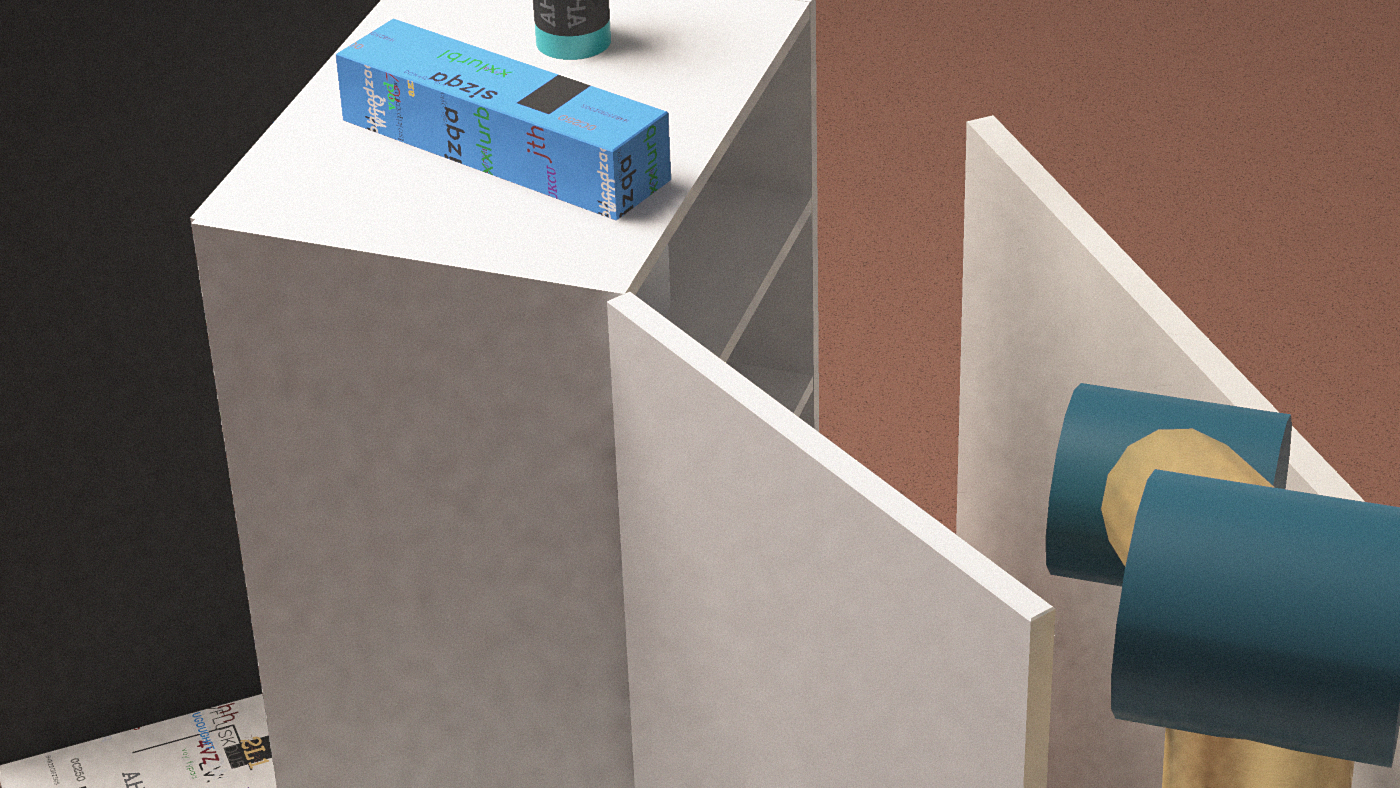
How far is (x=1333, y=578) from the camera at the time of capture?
3.672ft

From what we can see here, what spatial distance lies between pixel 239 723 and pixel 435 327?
0.589 meters

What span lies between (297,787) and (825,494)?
1.724 ft

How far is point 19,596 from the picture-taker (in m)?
1.926

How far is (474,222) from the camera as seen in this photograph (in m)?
1.528

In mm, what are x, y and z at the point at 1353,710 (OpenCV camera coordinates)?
(244, 118, 1119)

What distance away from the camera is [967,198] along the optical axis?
6.767 ft

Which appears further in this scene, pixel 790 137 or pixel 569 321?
pixel 790 137

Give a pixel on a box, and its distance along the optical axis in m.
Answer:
(505, 118), 1.536 m

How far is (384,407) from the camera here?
1.564 metres

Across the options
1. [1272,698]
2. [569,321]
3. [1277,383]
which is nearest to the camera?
[1272,698]

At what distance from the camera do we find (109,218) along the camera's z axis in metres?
1.802

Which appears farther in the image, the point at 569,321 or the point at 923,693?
the point at 569,321

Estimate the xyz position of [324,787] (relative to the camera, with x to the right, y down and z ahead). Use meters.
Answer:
(-0.219, 0.230, 1.749)

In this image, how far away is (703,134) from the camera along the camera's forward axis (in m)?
1.593

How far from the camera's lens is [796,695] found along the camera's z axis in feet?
4.781

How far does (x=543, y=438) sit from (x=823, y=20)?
2.591 metres

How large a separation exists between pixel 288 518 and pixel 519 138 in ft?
0.844
